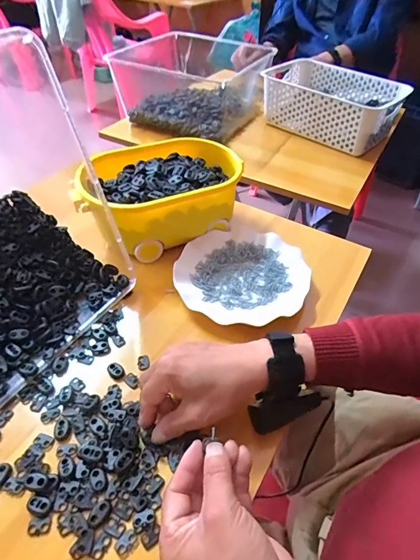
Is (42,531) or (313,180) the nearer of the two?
(42,531)

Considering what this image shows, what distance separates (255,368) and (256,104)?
83.5 cm

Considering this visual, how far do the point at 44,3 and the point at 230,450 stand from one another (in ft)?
6.946

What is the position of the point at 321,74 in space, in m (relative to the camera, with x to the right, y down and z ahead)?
(0.297, -0.540, 0.946)

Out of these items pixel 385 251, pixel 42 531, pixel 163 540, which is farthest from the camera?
pixel 385 251

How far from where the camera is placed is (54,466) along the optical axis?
365mm

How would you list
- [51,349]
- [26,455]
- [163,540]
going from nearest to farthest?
[163,540] → [26,455] → [51,349]

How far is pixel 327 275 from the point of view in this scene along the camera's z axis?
59.2cm

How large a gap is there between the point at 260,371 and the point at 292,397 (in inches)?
2.33

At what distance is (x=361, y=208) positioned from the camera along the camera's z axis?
1.485 metres

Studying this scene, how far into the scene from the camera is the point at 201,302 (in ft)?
1.601

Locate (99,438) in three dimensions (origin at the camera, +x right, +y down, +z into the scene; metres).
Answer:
(-0.105, 0.155, 0.377)

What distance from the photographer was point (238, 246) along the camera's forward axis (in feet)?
1.855

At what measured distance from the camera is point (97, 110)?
2.384 meters

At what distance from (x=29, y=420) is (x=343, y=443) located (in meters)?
0.347

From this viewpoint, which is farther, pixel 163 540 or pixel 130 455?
pixel 130 455

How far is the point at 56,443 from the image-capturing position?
0.381m

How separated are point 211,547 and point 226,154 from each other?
0.516m

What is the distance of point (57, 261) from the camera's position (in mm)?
501

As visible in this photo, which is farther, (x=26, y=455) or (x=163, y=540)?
(x=26, y=455)

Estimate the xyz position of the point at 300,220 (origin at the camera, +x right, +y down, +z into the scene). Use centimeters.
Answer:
(31.1, -20.3, 122.5)

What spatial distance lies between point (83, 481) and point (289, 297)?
0.306m

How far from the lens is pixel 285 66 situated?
0.904 meters
